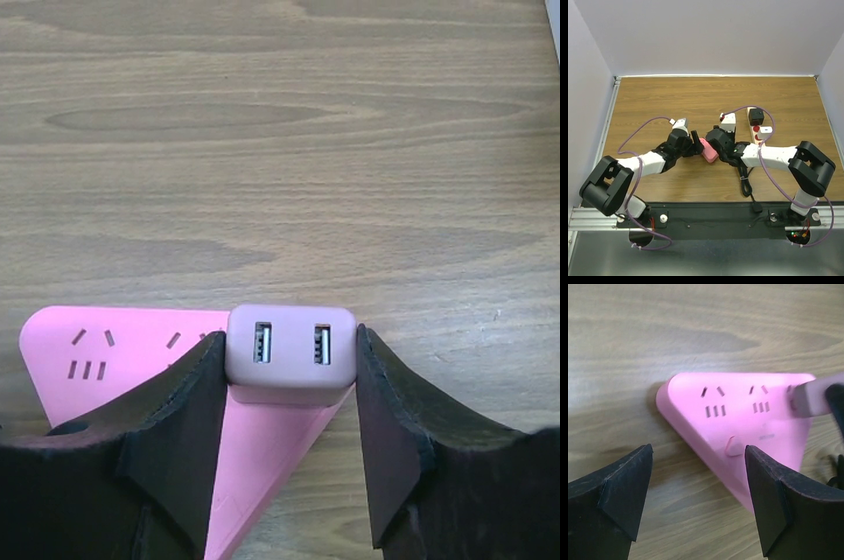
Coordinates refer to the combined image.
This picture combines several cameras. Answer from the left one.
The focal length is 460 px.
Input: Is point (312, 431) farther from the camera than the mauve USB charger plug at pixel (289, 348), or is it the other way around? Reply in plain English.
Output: Of the pair point (312, 431) and the mauve USB charger plug at pixel (289, 348), the one farther out is point (312, 431).
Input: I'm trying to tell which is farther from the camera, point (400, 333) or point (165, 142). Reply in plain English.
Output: Of point (400, 333) and point (165, 142), the camera is farther from point (165, 142).
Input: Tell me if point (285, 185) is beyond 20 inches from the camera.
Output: No
